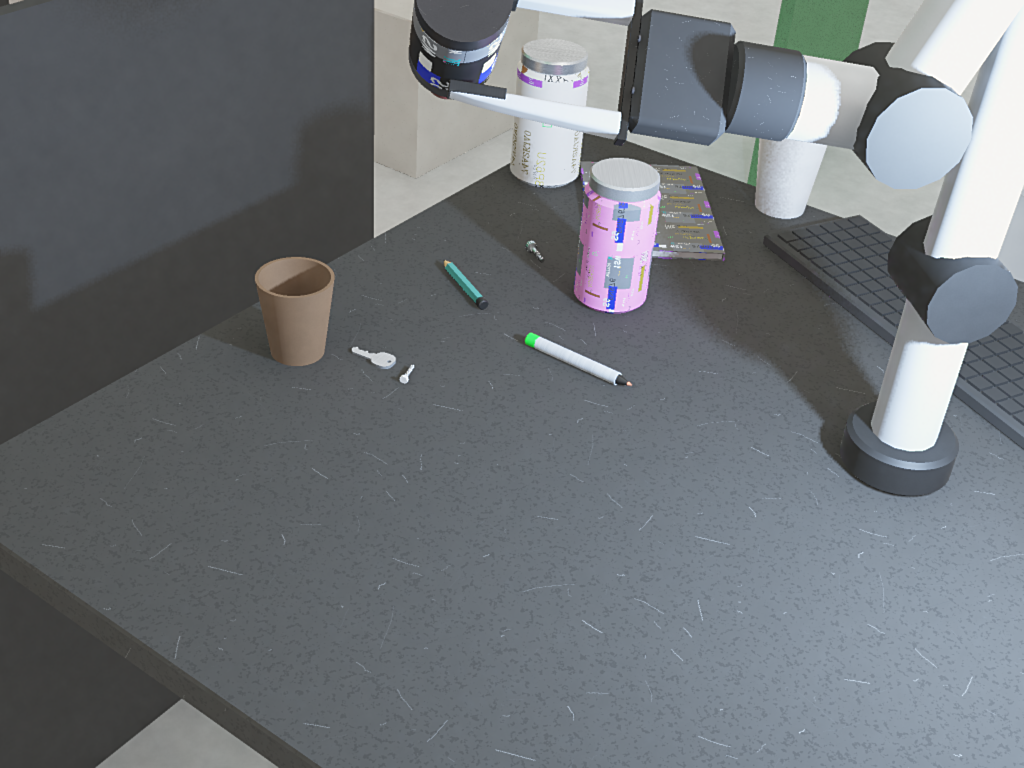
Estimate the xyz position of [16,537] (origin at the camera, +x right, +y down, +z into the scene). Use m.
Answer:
(-0.364, 0.113, 0.949)

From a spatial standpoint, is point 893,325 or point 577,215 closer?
point 893,325

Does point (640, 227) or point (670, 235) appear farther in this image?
point (670, 235)

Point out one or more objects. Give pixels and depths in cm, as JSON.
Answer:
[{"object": "key", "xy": [376, 358], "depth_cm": 115.9}, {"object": "pencil", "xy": [466, 285], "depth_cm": 125.8}]

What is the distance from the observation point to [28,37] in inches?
51.70

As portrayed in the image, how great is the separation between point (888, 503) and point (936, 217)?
0.239 m

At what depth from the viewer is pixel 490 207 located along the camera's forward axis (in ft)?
4.631

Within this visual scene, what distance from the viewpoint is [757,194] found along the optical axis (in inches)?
56.79

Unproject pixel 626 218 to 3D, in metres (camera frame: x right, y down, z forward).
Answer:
(0.105, -0.152, 1.184)

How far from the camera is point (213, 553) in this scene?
3.114 ft

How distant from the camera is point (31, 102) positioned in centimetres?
134.7

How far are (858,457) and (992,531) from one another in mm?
118

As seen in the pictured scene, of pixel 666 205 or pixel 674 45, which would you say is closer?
pixel 674 45

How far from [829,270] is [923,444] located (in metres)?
0.315

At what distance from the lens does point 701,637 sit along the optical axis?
913 mm

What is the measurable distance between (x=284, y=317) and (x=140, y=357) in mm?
589

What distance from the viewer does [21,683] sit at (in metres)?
1.687

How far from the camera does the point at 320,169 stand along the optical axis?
1776mm
